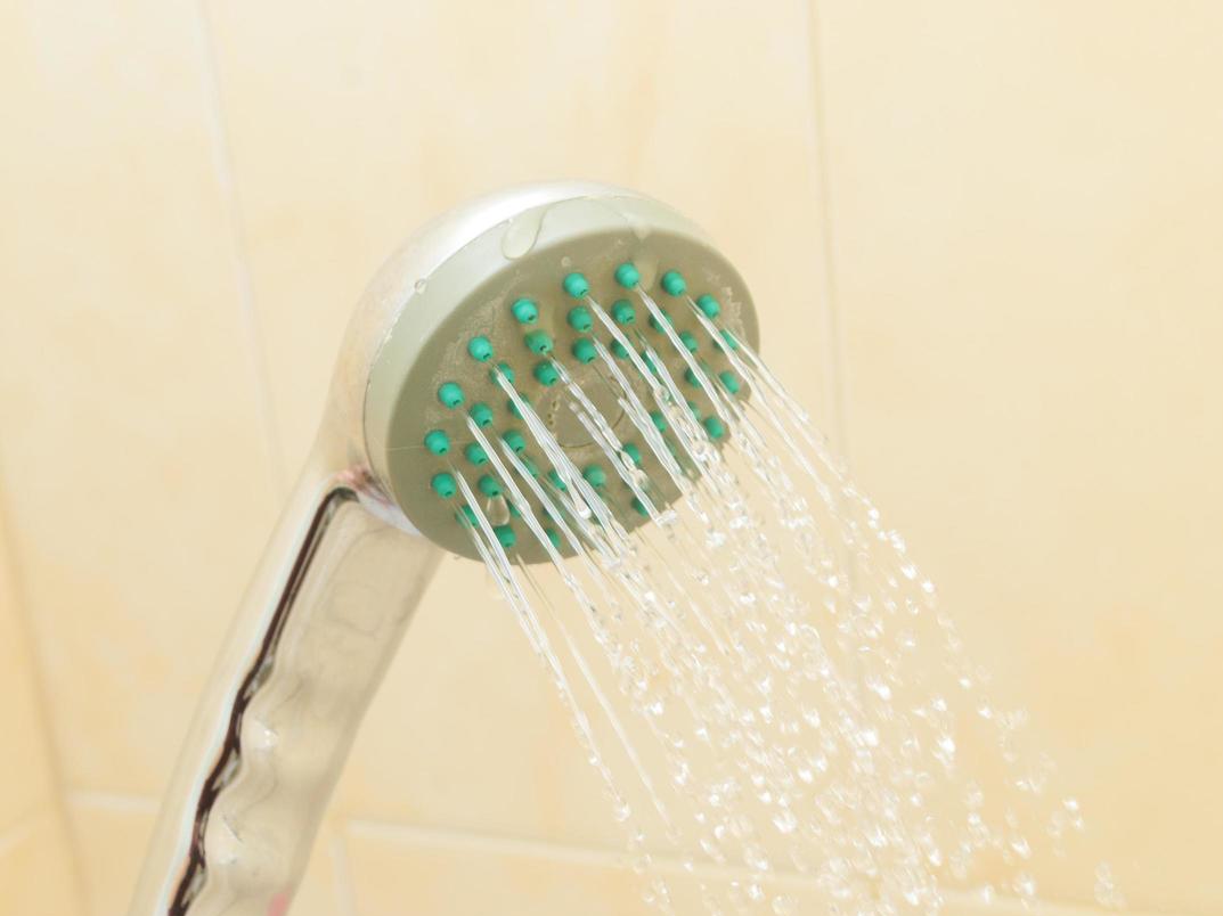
The real-world width of the shower head face plate is close to 2.8 inches.
